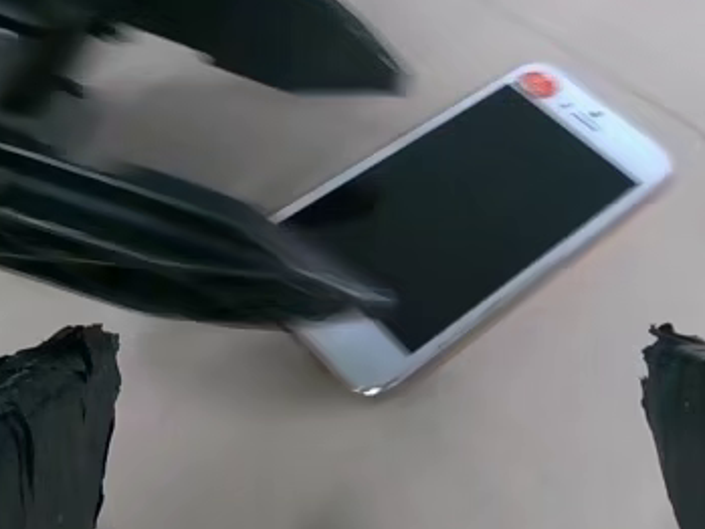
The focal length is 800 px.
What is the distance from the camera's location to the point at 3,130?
4.84 inches

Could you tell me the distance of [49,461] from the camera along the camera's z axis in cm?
7.4

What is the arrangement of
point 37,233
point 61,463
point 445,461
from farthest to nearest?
point 445,461 → point 37,233 → point 61,463

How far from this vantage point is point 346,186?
21.8 cm

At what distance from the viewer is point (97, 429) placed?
0.300 ft

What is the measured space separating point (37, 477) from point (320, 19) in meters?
0.148

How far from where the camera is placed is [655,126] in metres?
0.243

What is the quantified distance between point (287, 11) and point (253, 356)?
83 millimetres

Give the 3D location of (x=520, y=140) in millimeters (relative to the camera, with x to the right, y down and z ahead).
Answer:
(48, -35, 234)

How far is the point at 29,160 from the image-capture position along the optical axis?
121mm

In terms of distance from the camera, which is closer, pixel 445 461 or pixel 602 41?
pixel 445 461

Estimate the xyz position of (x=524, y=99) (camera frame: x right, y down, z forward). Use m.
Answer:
(0.051, -0.049, 0.244)

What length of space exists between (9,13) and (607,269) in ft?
0.508

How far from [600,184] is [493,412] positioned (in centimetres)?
7.8

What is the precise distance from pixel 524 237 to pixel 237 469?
97 millimetres

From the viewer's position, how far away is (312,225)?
8.26 inches

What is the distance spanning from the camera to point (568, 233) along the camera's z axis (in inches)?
8.54

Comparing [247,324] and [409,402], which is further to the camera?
[409,402]

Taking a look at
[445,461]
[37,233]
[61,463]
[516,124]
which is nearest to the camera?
[61,463]

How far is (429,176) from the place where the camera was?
0.223 m

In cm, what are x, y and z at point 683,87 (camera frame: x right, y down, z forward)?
(10.1, -5.4, 25.3)

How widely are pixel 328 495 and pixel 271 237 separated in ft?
0.230

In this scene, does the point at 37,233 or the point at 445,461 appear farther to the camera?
the point at 445,461
